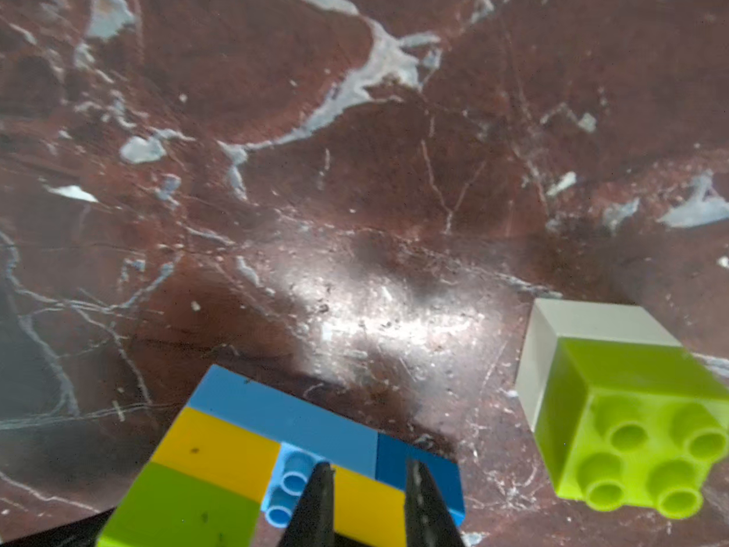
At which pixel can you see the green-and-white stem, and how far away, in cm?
(622, 409), 8.5 cm

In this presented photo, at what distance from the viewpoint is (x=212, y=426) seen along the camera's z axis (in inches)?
4.99

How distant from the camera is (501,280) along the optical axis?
11.8 centimetres

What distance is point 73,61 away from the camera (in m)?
0.104

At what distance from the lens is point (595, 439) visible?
0.295 ft

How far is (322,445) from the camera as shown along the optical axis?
0.134m

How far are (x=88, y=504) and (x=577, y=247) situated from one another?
8.62 inches

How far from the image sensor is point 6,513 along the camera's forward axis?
0.608ft

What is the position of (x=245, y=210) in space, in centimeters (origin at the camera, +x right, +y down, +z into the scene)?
(-3.5, -1.8, 11.6)

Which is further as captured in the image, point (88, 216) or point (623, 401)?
point (88, 216)

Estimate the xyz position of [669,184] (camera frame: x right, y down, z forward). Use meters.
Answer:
(0.082, -0.022, 0.103)

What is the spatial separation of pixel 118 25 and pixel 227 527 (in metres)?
0.127

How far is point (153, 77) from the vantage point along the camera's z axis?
104mm

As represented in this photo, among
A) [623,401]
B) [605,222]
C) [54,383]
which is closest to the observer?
[623,401]

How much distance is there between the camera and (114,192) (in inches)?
4.64

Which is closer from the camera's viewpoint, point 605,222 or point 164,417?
point 605,222

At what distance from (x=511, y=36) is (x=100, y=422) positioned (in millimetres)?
187

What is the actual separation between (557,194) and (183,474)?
128mm
